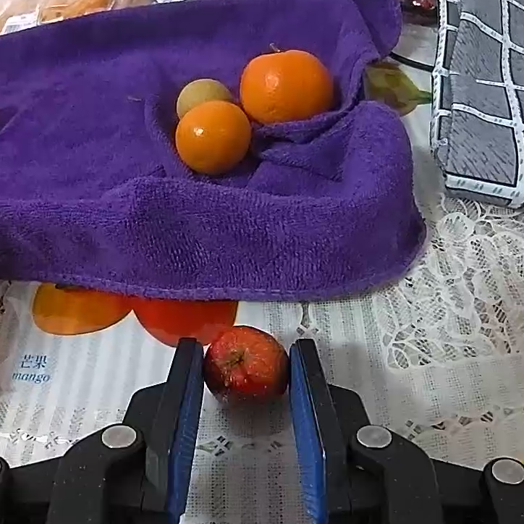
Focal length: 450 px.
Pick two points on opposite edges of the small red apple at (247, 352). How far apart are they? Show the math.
True size ≈ 2.0 cm
Edge pixels: (243, 400), (250, 327)
Size in the image = √((250 - 243)² + (400 - 327)²) = 73 px
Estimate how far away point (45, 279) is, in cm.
16.1
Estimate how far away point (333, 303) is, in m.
0.15
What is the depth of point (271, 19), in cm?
26.5
